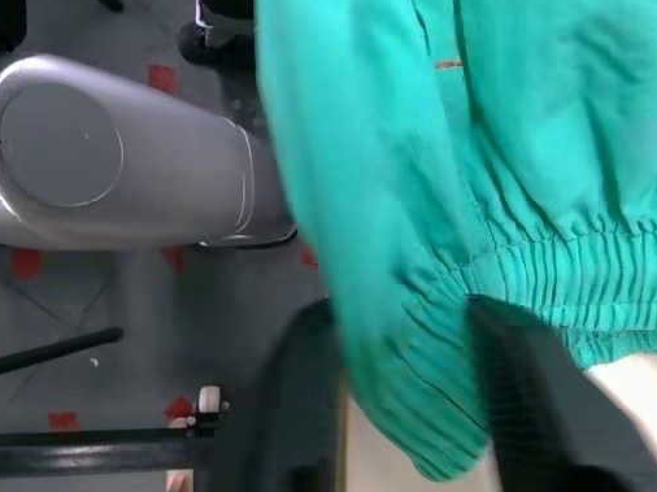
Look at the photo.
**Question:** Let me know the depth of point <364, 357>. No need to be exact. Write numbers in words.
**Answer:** nine centimetres

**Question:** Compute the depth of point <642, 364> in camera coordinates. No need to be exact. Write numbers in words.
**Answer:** eleven centimetres

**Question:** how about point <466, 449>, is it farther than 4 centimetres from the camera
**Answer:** yes

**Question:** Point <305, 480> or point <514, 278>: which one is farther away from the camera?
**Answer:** point <514, 278>

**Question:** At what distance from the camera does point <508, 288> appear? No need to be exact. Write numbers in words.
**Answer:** eleven centimetres

